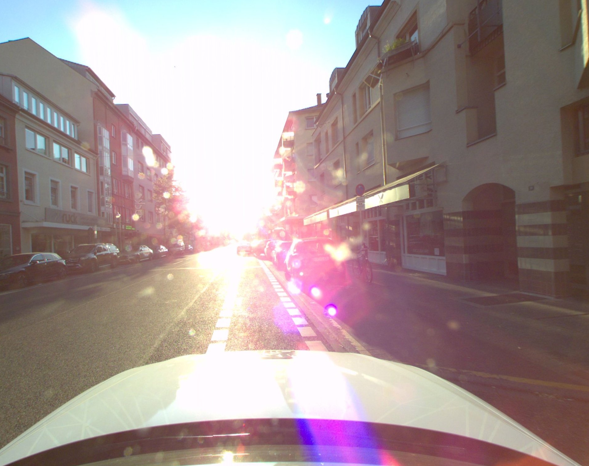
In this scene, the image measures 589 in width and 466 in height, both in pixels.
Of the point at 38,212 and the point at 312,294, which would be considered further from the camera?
the point at 38,212

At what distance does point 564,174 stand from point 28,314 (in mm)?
11618

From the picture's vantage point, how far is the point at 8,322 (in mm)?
5559

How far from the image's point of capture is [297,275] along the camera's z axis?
9.60 m

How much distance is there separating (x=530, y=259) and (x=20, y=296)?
14.4m

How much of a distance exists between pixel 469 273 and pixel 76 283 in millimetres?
14650

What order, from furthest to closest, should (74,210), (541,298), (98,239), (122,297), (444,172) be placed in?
(98,239)
(74,210)
(444,172)
(122,297)
(541,298)

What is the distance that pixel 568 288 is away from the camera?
25.2 feet

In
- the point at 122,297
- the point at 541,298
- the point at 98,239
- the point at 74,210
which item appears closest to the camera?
the point at 541,298

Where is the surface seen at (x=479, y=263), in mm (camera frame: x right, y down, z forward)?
(5455, 897, 9555)

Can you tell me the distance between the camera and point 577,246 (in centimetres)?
776

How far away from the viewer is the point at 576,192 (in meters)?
7.70

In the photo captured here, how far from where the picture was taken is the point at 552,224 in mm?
6799

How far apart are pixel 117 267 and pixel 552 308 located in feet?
75.6

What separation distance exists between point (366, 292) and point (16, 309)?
906 cm

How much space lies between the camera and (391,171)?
13268 millimetres

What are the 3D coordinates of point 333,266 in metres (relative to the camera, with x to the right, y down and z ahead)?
(1.19, 1.08, 9.91)

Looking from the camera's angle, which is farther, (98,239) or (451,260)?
(98,239)

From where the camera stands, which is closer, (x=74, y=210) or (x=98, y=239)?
(x=74, y=210)

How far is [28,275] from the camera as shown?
1173cm

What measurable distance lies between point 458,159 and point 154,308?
30.4 ft

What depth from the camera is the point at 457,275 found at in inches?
375

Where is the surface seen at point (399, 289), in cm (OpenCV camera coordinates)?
(286, 155, 865)
